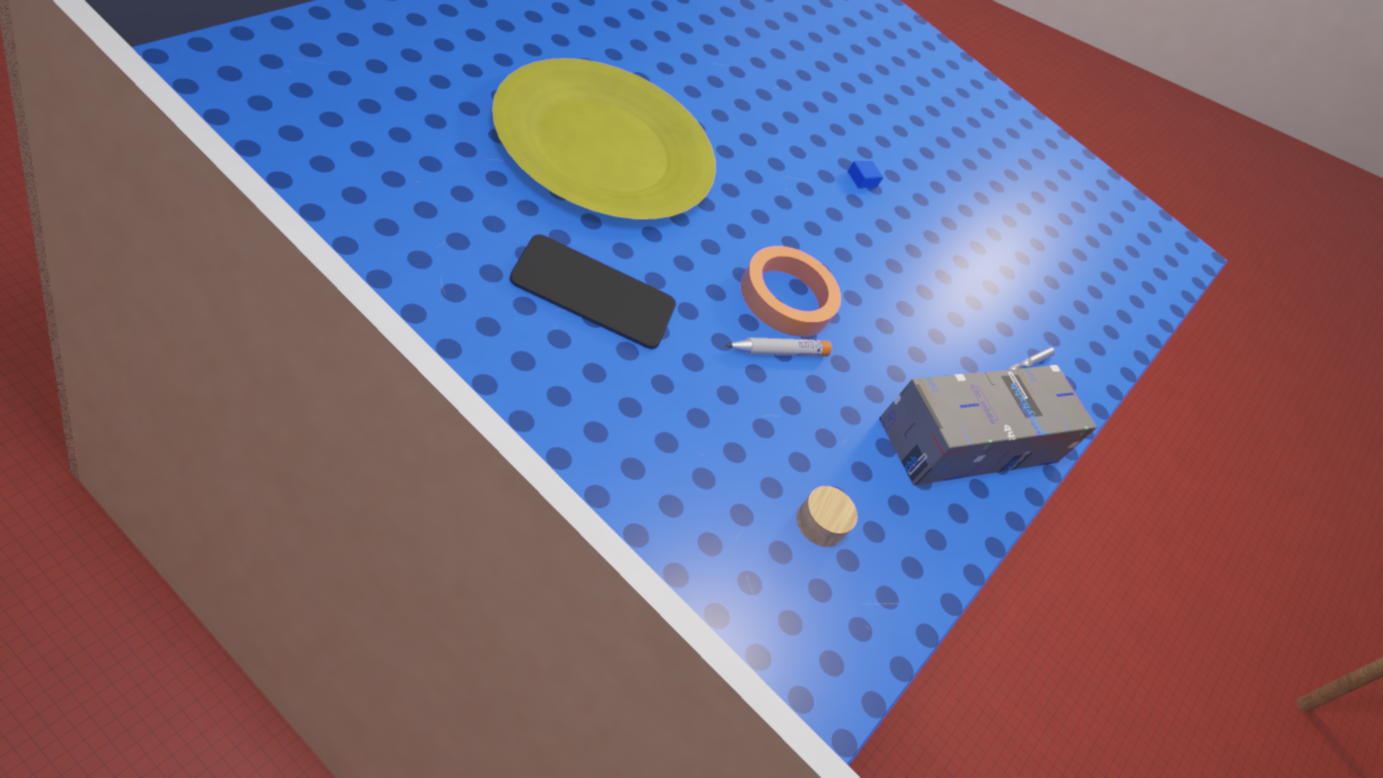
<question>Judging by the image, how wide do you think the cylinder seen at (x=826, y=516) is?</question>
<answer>5.3 cm</answer>
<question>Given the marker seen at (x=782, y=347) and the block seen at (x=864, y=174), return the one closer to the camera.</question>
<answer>The marker</answer>
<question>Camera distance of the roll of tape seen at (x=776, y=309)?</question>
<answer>106.2 cm</answer>
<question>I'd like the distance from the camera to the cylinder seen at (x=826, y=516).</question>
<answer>92.2 cm</answer>
